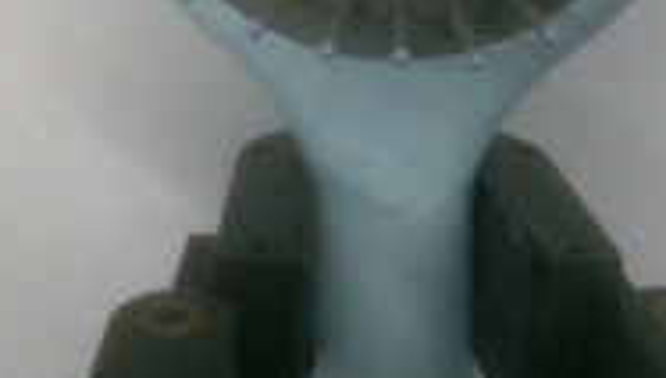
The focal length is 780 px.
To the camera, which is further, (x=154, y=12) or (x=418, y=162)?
(x=154, y=12)

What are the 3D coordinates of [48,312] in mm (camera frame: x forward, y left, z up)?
(147, 54, -23)

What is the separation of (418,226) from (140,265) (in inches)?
2.99

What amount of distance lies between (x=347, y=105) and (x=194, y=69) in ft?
0.233

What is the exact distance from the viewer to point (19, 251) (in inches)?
5.80

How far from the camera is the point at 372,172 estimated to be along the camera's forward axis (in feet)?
0.277

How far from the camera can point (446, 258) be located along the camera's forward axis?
0.086 m

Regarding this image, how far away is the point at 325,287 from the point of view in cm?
8.8

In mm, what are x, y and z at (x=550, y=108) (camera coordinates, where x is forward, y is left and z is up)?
(143, -40, 15)

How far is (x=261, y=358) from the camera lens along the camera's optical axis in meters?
0.073

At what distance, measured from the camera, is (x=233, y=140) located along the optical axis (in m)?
0.145

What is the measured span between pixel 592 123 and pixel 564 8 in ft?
0.221

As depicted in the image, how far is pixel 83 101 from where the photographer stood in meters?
0.147

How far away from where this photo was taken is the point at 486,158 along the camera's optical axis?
0.090 metres

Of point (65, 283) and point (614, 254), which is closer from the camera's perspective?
point (614, 254)

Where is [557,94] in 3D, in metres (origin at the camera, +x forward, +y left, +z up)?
(0.143, -0.041, 0.018)

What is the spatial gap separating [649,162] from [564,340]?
0.259 feet

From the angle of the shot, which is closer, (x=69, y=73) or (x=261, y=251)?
(x=261, y=251)

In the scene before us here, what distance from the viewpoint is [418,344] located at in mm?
86
